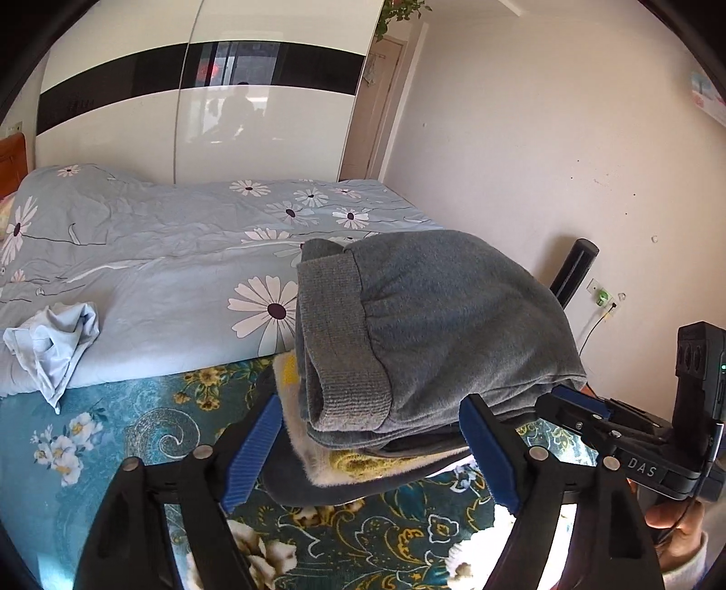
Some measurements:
[request] What's the camera depth reading for the surface at <579, 319>? No need to be exact. Write numbers in words.
[reply] one hundred forty-three centimetres
[request] Tell me the distance from the camera to the surface at <227, 371>. No need to be exact. Write numbers in words.
[reply] forty-six centimetres
[request] Which has the lower depth value, the surface at <331, 195> or the surface at <161, 288>?
[reply] the surface at <161, 288>
[request] Tell me the distance from the camera to the surface at <203, 395>. No need to be exact. Write numbers in words.
[reply] forty-two centimetres
[request] From the viewpoint of this shot, is the surface at <267, 544> under 48 centimetres away? Return a boolean.
[reply] true
[request] please estimate depth for the surface at <535, 130>
No need to be exact. Write numbers in words.
[reply] one hundred thirty-two centimetres
